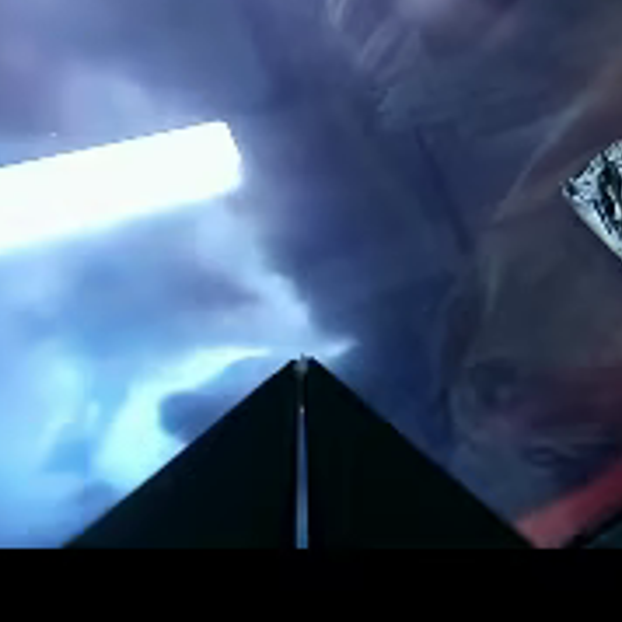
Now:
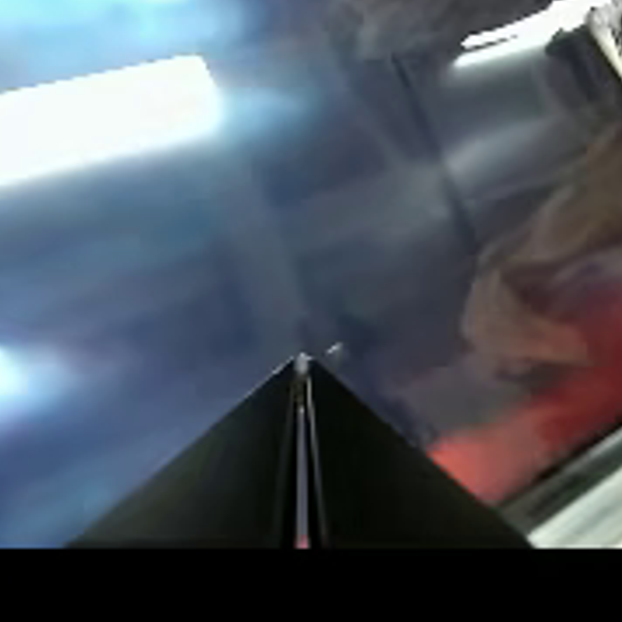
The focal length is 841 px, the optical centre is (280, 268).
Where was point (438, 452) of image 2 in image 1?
hidden
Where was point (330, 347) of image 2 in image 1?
hidden
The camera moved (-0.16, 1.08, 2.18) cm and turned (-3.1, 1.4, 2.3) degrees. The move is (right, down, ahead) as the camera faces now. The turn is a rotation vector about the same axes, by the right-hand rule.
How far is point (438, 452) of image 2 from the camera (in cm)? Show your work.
Match in image 1: hidden, so can't triangulate
Depth by eye: about 52.5 cm
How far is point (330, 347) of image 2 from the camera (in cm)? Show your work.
Match in image 1: hidden, so can't triangulate
Depth by eye: about 51.0 cm
